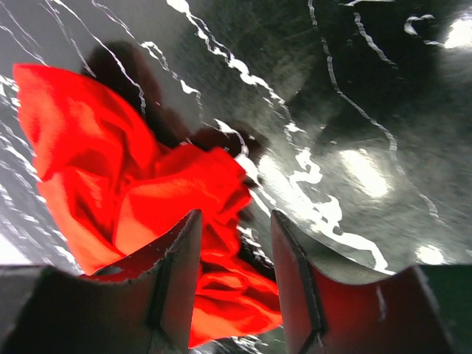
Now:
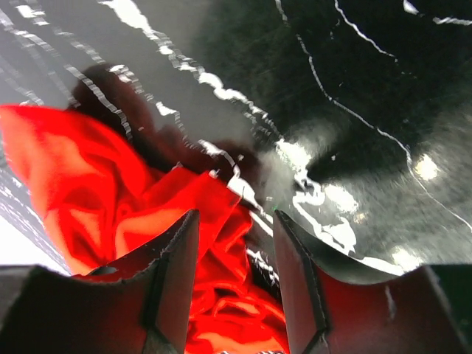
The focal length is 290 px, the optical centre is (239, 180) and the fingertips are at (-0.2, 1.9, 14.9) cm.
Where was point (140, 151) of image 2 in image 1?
[151, 125]
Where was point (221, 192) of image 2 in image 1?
[227, 168]
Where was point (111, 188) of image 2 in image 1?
[118, 157]
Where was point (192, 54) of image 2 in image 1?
[225, 41]
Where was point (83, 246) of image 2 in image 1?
[83, 210]
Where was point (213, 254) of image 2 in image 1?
[211, 225]
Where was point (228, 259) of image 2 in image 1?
[224, 231]
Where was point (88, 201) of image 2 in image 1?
[94, 167]
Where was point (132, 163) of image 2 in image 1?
[142, 135]
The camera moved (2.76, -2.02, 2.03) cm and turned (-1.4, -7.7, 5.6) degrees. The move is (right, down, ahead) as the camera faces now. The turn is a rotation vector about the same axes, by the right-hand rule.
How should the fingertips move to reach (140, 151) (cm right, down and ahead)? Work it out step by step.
Same point in image 1: (151, 125)
Lens distortion: small
With the camera's turn undone = (151, 125) rotated by (1.4, 7.7, -5.6) degrees = (187, 126)
Disparity in x = 187 - 140 = 47 px
Pixels from centre = 187 - 239 = -52 px
Depth = (focal length * move right - pixels from centre * move ahead) / disparity = (290 * 2.76 - (-52) * 2.03) / 47 = (800.4 - (-105.56)) / 47 = 905.96 / 47 = 19.3 cm
Right of the camera = (x - centre x) * depth / focal length = (140 - 239) * 19.3 / 290 = -6.6 cm
Down from the camera = (y - centre y) * depth / focal length = (151 - 180) * 19.3 / 290 = -1.9 cm
From the fingertips = (right, down, depth) - fingertips = (-6.6, -1.9, 19.3) - (-0.2, 1.9, 14.9) = (-6.4, -3.8, 4.4) cm
Between the fingers? no
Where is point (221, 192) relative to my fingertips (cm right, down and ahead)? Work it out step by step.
Same point in image 1: (227, 168)
Lens distortion: small
With the camera's turn undone = (227, 168) rotated by (1.4, 7.7, -5.6) degrees = (265, 160)
Disparity in x = 265 - 221 = 44 px
Pixels from centre = 265 - 239 = 26 px
Depth = (focal length * move right - pixels from centre * move ahead) / disparity = (290 * 2.76 - 26 * 2.03) / 44 = (800.4 - 52.78) / 44 = 747.62 / 44 = 17.0 cm
Right of the camera = (x - centre x) * depth / focal length = (221 - 239) * 17.0 / 290 = -1.1 cm
Down from the camera = (y - centre y) * depth / focal length = (192 - 180) * 17.0 / 290 = 0.7 cm
From the fingertips = (right, down, depth) - fingertips = (-1.1, 0.7, 17.0) - (-0.2, 1.9, 14.9) = (-0.9, -1.2, 2.1) cm
Between the fingers? no
